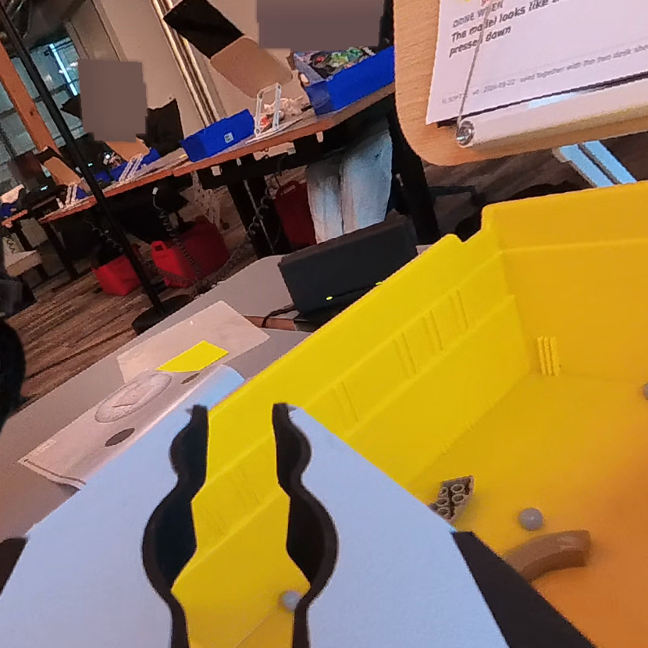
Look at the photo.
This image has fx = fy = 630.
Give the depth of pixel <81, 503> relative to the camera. 9.4cm
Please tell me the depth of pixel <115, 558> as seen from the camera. 8.2cm
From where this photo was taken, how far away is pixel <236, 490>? 27.5cm
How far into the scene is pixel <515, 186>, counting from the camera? 340.4cm
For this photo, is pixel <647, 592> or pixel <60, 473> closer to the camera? pixel <647, 592>
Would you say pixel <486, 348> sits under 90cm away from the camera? yes
